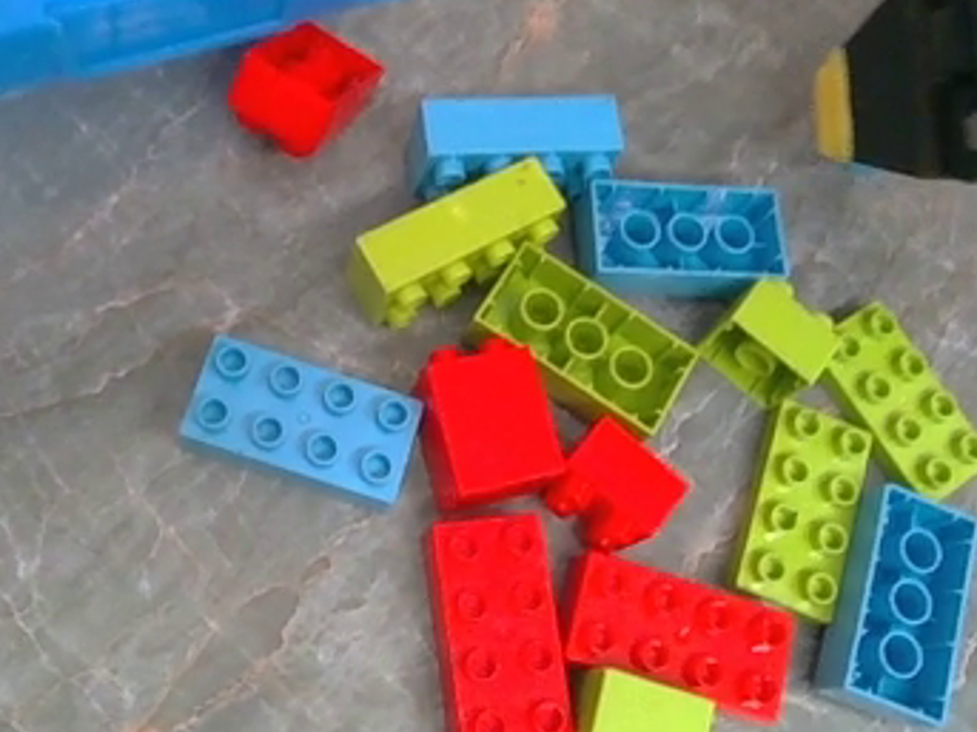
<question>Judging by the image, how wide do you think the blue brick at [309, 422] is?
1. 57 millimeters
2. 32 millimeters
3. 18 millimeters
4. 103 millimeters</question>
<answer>2</answer>
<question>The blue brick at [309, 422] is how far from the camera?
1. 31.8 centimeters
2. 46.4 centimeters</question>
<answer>1</answer>
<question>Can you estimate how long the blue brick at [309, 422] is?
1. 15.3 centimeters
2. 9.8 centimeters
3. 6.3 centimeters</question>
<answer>3</answer>
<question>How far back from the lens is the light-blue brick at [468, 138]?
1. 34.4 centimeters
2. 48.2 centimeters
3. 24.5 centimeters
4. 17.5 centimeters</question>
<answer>1</answer>
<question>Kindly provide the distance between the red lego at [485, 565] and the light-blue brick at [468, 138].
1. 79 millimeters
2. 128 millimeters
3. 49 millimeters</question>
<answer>2</answer>
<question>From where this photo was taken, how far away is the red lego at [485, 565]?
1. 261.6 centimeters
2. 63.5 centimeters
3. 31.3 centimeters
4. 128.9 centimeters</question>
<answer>3</answer>
